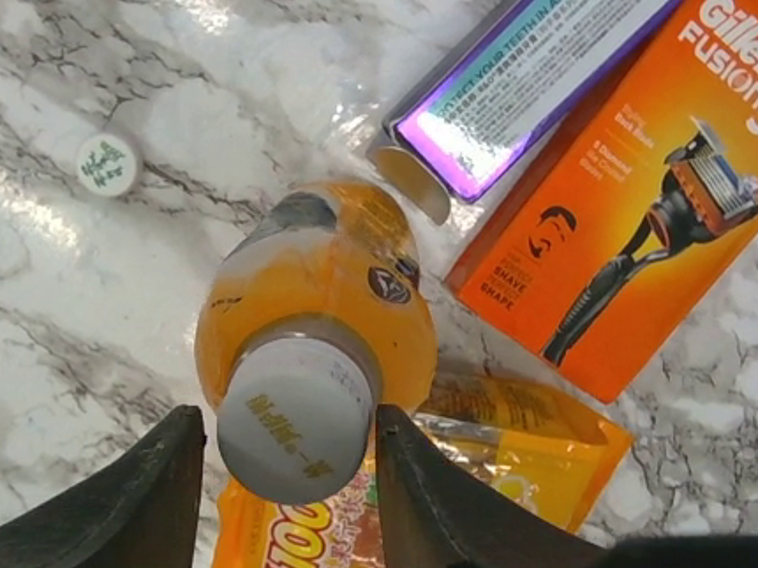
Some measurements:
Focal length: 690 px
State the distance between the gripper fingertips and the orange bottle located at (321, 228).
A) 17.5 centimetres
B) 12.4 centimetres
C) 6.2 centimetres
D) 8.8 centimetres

C) 6.2 centimetres

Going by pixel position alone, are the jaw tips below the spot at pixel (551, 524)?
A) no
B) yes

A) no

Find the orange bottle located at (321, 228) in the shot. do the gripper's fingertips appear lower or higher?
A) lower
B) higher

A) lower

